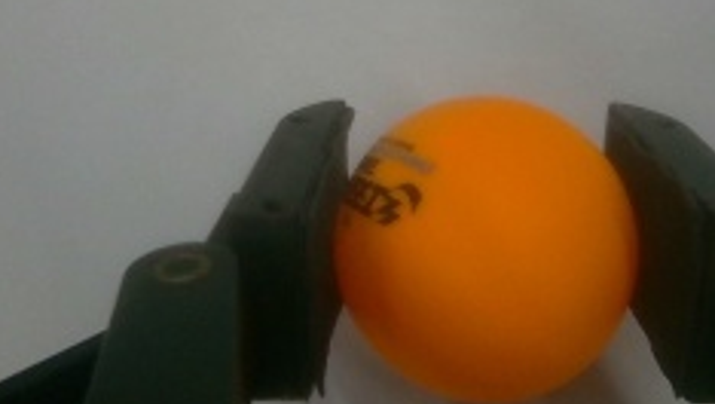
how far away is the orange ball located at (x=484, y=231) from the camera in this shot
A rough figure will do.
~0.08 meters.
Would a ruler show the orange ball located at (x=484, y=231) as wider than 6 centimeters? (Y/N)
N.
